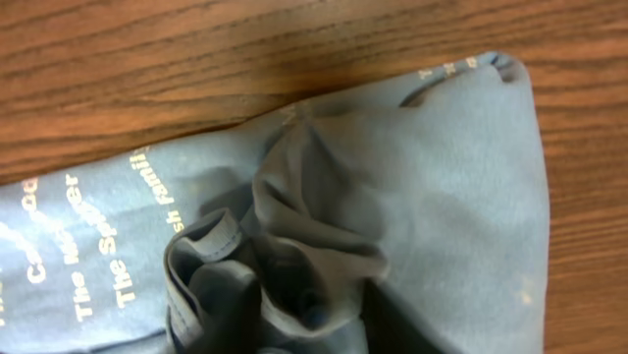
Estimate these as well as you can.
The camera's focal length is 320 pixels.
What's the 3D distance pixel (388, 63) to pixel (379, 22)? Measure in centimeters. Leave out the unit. 1.5
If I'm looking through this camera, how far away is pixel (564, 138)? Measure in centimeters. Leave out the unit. 13.5
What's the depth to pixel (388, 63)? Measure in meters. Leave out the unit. 0.124
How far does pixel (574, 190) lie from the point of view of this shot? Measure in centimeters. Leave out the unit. 14.4
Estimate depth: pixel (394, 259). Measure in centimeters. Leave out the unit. 11.7
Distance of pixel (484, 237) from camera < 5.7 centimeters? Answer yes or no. no
